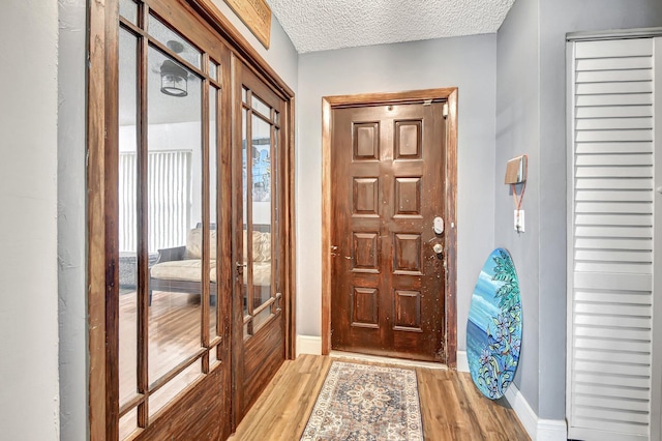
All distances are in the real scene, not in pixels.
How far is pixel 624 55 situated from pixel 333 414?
2.47 m

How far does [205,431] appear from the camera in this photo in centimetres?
150

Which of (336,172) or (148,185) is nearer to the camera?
(148,185)

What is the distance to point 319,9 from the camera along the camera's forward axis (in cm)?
210

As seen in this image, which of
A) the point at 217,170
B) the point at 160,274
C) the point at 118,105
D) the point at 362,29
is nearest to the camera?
the point at 118,105

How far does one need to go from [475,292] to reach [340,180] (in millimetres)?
1332

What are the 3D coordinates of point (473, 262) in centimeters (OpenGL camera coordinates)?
(108, -32, -245)

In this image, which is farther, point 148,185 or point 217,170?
point 217,170

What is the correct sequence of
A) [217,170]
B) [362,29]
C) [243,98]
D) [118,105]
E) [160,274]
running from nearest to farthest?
[118,105] → [160,274] → [217,170] → [243,98] → [362,29]

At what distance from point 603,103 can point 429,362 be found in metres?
2.04

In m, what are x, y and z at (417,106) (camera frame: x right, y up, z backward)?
(0.68, 0.90, -2.53)

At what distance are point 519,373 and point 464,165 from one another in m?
1.44

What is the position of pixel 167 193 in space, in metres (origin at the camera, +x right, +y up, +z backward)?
(-0.66, 0.11, -1.29)

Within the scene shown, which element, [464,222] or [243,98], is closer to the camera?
[243,98]

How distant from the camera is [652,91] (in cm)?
158

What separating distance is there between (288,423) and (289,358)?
78 cm

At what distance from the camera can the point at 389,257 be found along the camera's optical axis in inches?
102

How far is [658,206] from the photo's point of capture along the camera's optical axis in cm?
157

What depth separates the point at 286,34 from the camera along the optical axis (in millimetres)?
2389

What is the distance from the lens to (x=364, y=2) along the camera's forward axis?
6.66 ft

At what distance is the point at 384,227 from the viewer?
2.59m

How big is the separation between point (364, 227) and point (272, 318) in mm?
1002

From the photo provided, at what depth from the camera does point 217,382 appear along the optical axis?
1.60 m
